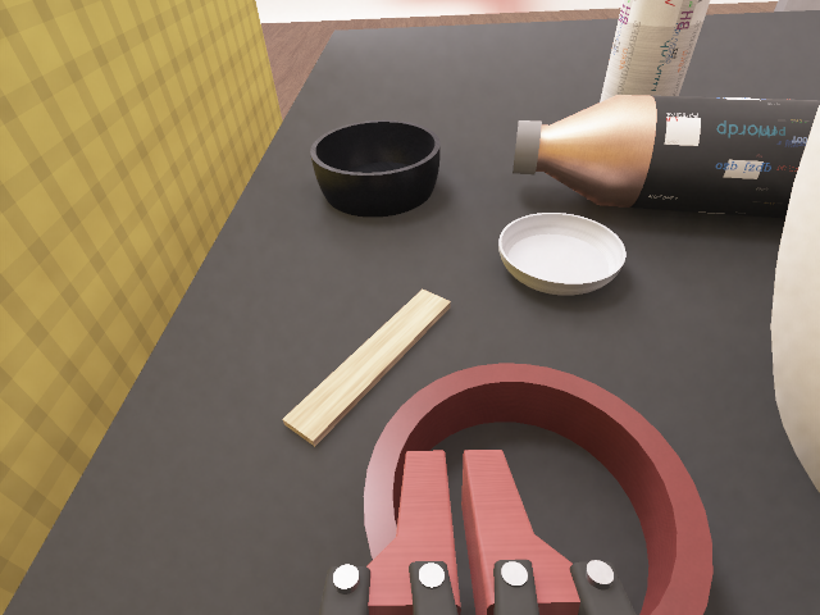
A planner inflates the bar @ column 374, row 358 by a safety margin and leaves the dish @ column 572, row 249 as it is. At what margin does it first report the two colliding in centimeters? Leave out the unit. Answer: 3.4
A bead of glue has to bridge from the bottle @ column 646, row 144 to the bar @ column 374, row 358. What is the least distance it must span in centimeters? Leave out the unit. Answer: 10.1
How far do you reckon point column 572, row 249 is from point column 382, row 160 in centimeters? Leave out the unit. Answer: 15.5
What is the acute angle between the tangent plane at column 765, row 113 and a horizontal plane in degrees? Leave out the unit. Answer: 19
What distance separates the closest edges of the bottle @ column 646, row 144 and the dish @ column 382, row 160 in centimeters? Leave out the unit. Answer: 4.5
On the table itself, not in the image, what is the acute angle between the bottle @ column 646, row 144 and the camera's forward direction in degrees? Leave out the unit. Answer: 76
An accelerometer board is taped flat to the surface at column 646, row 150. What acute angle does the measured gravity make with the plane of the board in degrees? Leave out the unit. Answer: 27
